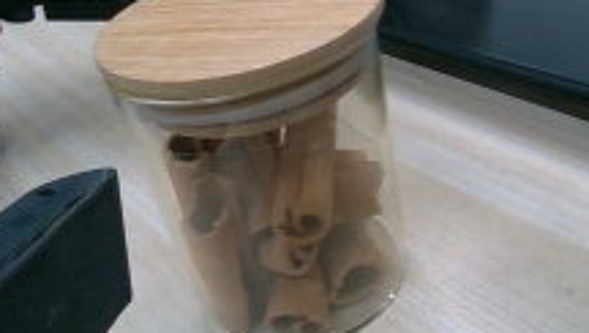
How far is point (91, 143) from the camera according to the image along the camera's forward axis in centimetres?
28.4

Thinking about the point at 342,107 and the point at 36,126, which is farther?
the point at 36,126

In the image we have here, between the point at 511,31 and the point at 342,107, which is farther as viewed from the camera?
the point at 511,31

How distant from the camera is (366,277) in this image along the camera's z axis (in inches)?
6.24

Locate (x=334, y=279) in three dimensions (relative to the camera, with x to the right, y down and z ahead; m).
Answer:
(0.010, 0.029, 0.153)

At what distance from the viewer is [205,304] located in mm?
174

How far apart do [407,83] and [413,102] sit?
0.016 metres

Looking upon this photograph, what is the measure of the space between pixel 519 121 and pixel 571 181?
0.041 m

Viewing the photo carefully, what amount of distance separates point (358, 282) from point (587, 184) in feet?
0.320

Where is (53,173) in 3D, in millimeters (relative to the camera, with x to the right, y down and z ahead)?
(-104, 3, 268)

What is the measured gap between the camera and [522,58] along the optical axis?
0.255m

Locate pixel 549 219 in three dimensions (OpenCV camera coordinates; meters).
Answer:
(0.085, 0.018, 0.190)

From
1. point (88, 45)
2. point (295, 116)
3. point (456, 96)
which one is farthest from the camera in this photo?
point (88, 45)

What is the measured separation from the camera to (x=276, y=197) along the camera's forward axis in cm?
13.6

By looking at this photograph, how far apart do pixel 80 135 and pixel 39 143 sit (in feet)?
0.064

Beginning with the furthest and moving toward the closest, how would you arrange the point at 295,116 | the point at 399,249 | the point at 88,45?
the point at 88,45 → the point at 399,249 → the point at 295,116

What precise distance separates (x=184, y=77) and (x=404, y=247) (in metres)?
0.103

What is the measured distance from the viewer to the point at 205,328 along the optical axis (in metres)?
0.179

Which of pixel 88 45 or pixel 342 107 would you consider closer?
pixel 342 107

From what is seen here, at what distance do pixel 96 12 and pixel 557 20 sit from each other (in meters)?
0.211

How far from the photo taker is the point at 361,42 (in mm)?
129

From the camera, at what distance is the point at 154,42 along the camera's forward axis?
0.460 feet

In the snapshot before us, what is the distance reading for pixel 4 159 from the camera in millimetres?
286
